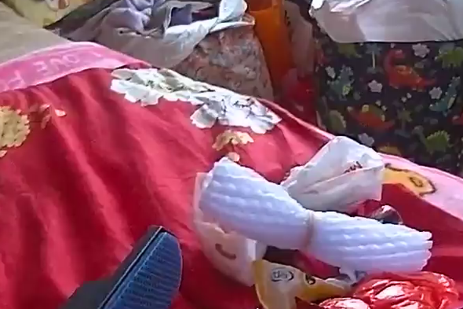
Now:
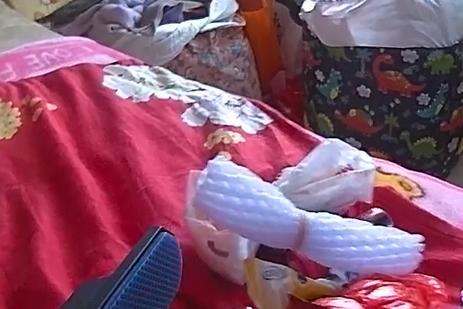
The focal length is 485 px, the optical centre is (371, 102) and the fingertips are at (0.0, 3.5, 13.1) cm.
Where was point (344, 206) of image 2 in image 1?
[353, 204]
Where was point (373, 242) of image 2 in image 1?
[381, 240]
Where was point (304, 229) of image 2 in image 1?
[311, 230]
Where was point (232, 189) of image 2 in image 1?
[238, 190]
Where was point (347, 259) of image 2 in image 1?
[355, 258]
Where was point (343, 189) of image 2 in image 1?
[351, 188]
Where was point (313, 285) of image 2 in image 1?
[322, 286]
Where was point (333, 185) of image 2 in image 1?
[341, 184]
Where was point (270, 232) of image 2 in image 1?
[277, 233]
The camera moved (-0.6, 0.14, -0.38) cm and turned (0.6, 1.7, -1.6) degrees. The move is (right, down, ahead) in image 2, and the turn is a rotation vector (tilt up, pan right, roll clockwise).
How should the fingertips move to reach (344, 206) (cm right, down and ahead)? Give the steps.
In image 1: (353, 204)
Lens distortion: small
With the camera's turn undone = (353, 204) rotated by (-0.6, -1.7, 1.6) degrees = (336, 209)
Disparity in x = 336 - 344 = -8 px, too small to triangulate
Estimated depth ~ 39.0 cm
Right of the camera = (x - centre x) * depth / focal length = (344 - 371) * 39.0 / 485 = -2.2 cm
Down from the camera = (y - centre y) * depth / focal length = (206 - 102) * 39.0 / 485 = 8.4 cm
Offset = (right, down, depth) - fingertips = (-2.2, 8.4, 39.0) - (0.0, 3.5, 13.1) = (-2.2, 4.9, 25.9) cm
Would closing now pinch that exact spot? no
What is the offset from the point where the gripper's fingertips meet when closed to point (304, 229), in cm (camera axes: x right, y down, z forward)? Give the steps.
In image 1: (311, 230)
Lens distortion: too large to triangulate
Estimated depth ~ 30.0 cm
Right of the camera ~ -4.3 cm
Down from the camera ~ 8.1 cm
Offset = (right, down, depth) - fingertips = (-4.3, 8.1, 30.0) - (0.0, 3.5, 13.1) = (-4.3, 4.6, 16.9) cm
Would closing now pinch that exact spot? no
